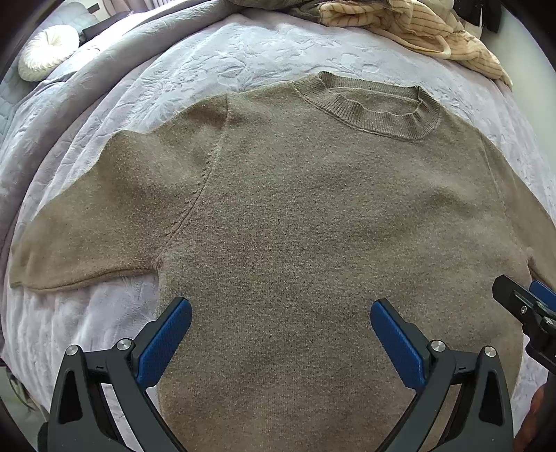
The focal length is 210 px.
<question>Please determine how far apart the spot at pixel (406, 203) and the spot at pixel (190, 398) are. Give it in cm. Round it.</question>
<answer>about 23 cm</answer>
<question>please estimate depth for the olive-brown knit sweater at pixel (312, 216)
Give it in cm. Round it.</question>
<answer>about 15 cm</answer>
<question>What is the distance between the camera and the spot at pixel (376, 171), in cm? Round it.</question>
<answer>about 15 cm</answer>
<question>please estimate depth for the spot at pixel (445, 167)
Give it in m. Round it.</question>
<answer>about 0.14 m</answer>
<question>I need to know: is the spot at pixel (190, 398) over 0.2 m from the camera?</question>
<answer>nope</answer>
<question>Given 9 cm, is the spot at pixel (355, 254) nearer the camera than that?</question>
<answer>nope</answer>
